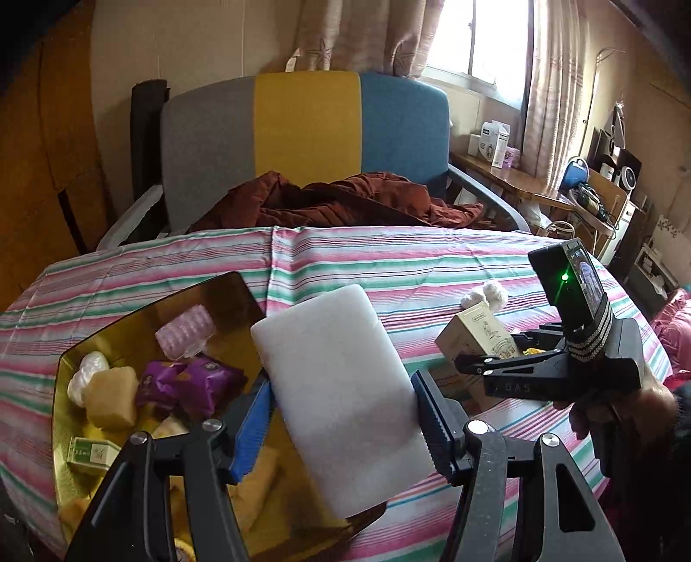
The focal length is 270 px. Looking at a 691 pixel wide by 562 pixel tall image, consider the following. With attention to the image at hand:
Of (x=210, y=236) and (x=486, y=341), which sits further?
(x=210, y=236)

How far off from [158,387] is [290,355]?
0.184 meters

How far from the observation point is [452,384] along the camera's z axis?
0.839 feet

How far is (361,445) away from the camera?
0.097 m

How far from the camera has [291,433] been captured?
0.099m

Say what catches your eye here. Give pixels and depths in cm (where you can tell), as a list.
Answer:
- rust-brown jacket (345, 198): 55.6 cm
- white foam block (341, 388): 10.5 cm
- gold tray (68, 358)

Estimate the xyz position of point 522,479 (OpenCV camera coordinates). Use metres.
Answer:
(0.060, 0.060, 0.059)

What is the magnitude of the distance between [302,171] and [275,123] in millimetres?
210

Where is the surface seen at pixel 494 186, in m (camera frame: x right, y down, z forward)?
(0.643, -0.491, 0.922)

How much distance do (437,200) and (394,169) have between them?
29.6cm

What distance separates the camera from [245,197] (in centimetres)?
53.2

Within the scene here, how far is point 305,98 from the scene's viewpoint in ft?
2.366

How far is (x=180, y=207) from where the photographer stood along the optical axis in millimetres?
834

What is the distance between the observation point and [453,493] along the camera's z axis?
0.169 metres

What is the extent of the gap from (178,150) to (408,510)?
1128 mm

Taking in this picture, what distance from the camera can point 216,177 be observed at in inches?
31.79

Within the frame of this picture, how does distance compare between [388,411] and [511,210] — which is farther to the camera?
[511,210]

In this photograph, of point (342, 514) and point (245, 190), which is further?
point (245, 190)
